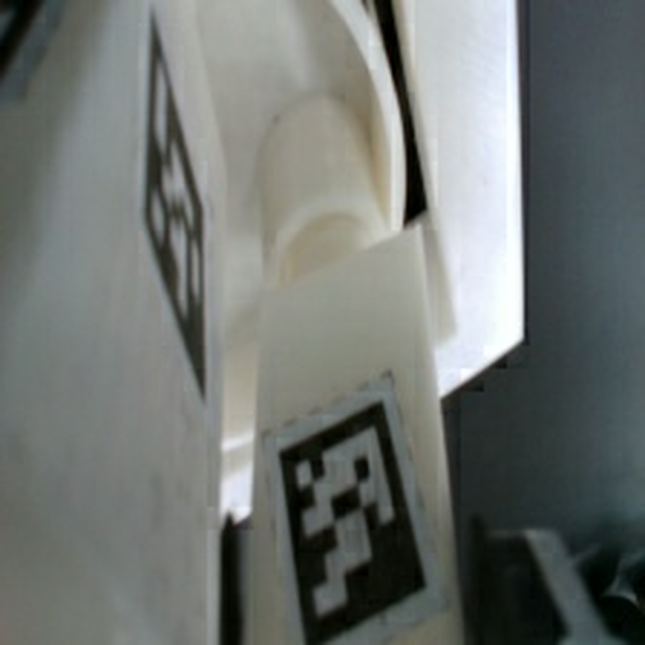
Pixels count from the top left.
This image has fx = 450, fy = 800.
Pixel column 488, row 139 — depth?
10.2cm

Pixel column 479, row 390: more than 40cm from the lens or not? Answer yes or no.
no

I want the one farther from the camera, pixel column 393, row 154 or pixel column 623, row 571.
pixel column 623, row 571

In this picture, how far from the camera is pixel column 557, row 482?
29.5cm

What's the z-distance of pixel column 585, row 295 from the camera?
19.5cm

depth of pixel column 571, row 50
13.2cm

